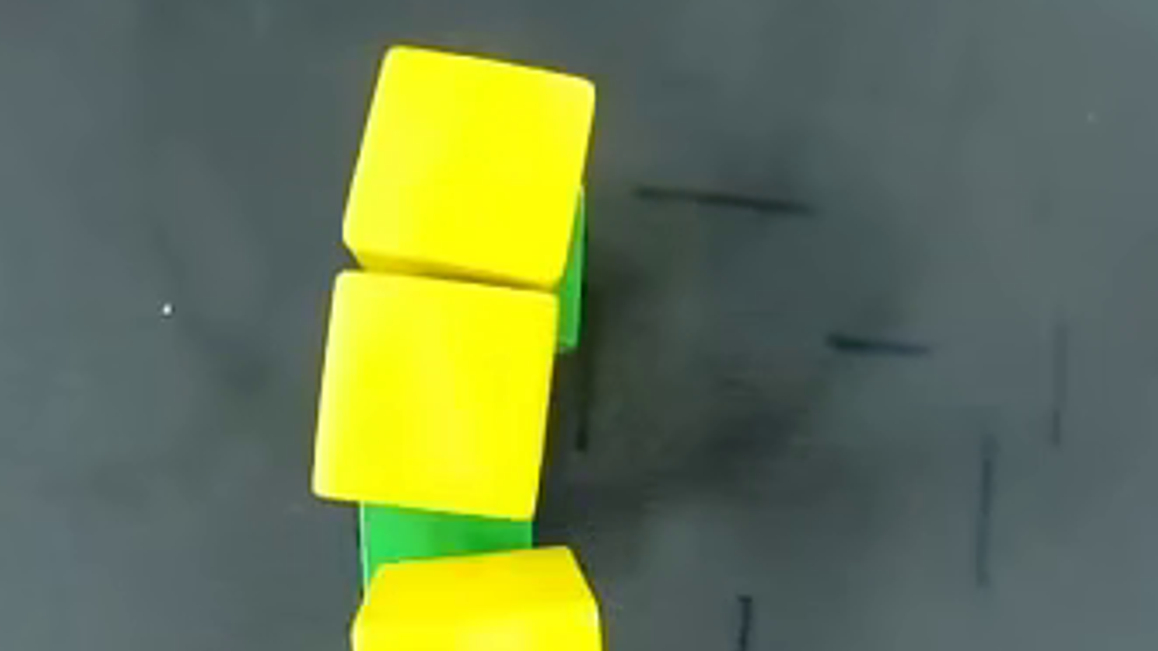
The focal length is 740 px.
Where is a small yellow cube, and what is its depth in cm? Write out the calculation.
Location: (439, 369)
Endpoints: (421, 510), (448, 280)
Apparent size = sqrt((448 - 421)^2 + (510 - 280)^2) = 232 px
Physical size ≈ 3.0 cm
Depth = focal length * physical size / apparent size = 740 * 3.0 / 232 = 9.6 cm
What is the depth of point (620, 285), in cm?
18.6
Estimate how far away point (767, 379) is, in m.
0.190
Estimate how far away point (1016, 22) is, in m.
0.191
